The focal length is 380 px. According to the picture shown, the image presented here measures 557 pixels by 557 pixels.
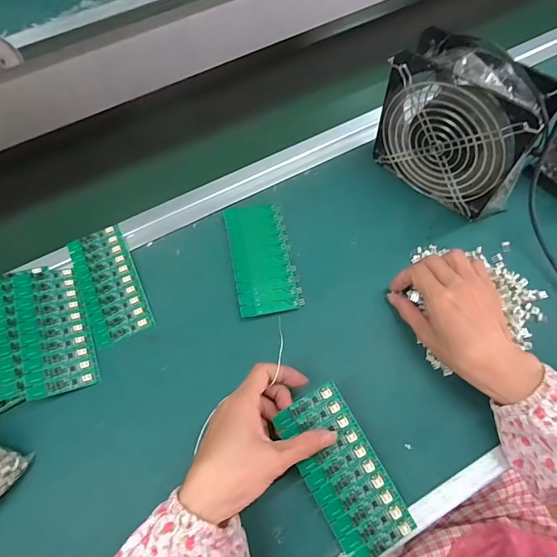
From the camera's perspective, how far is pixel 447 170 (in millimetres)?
410

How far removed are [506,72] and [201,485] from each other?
42.8 cm

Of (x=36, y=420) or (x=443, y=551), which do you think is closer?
(x=36, y=420)

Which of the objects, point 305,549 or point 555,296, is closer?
point 305,549

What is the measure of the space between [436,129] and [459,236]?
12.9 cm

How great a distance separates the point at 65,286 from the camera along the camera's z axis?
422 mm

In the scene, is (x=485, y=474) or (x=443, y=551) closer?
(x=485, y=474)

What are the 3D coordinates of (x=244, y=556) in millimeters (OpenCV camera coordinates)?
(-24, 201, 271)

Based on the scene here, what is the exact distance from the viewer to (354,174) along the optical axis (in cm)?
47.7

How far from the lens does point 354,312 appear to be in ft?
1.334

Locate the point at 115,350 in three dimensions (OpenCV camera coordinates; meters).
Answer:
(-0.170, 0.075, 0.397)

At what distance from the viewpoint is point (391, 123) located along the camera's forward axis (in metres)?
0.424

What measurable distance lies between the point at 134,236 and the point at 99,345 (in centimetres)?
13.7

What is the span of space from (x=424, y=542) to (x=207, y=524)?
31.4 cm

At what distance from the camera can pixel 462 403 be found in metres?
0.349

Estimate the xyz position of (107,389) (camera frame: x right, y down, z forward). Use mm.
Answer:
(-173, 112, 385)

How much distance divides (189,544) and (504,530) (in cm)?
39.3

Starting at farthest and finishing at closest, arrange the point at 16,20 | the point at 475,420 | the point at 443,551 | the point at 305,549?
the point at 16,20, the point at 443,551, the point at 475,420, the point at 305,549

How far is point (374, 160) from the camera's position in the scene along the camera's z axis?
484mm

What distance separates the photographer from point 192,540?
0.241 meters

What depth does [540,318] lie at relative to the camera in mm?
383

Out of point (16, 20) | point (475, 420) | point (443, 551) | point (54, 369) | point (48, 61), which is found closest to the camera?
point (475, 420)

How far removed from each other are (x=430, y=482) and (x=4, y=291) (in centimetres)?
46.4
